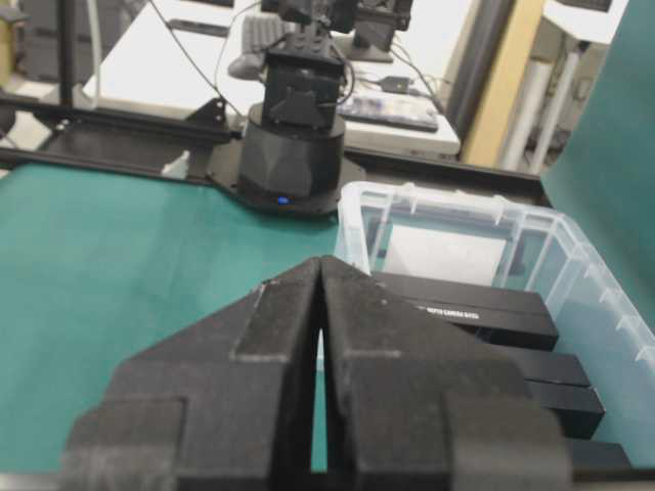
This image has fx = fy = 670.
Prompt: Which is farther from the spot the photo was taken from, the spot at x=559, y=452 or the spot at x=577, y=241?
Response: spot at x=577, y=241

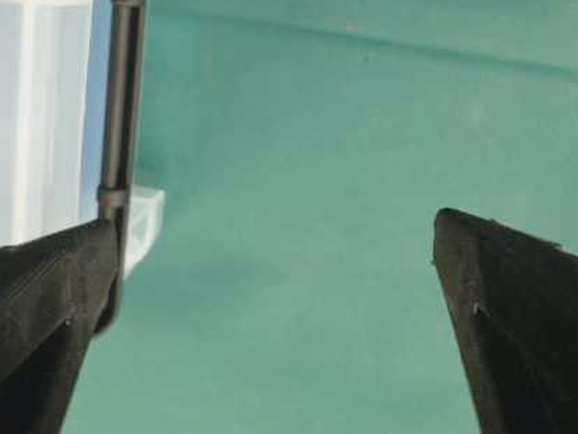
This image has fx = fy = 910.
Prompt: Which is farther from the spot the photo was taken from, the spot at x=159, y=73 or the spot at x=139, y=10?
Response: spot at x=159, y=73

